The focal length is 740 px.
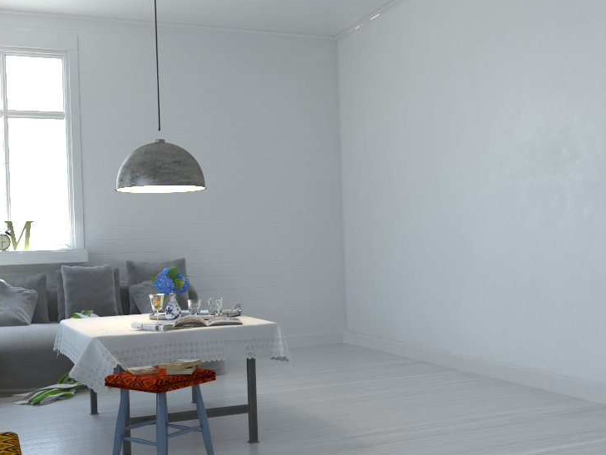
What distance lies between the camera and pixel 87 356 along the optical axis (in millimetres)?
4058

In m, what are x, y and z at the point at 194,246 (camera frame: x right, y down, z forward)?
(-1.22, 0.21, 8.18)

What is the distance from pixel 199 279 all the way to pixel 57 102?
7.94ft

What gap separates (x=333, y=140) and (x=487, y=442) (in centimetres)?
521

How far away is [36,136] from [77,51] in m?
0.99

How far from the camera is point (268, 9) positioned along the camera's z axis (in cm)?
782

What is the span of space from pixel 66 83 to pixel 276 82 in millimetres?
2375

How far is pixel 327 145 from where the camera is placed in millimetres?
8903

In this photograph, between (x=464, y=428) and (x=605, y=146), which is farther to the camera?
(x=605, y=146)

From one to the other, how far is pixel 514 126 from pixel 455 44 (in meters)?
1.16

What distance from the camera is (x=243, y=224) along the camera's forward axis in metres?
8.43

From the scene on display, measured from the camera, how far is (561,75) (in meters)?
5.61

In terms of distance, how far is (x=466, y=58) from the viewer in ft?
21.8

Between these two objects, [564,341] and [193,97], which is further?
[193,97]

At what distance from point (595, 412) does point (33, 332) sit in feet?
14.9

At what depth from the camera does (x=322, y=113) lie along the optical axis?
8.89 meters

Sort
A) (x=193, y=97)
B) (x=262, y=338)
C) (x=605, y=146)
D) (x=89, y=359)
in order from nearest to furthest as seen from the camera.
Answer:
(x=89, y=359)
(x=262, y=338)
(x=605, y=146)
(x=193, y=97)

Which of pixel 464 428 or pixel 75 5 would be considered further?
pixel 75 5

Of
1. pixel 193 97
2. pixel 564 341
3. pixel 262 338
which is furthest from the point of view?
pixel 193 97

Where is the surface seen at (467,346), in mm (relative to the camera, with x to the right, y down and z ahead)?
(1489, 1078, 6706)

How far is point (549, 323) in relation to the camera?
5758 millimetres

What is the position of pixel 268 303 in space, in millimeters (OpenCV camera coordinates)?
(-397, 878, 8524)

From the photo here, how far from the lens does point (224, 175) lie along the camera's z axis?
836cm
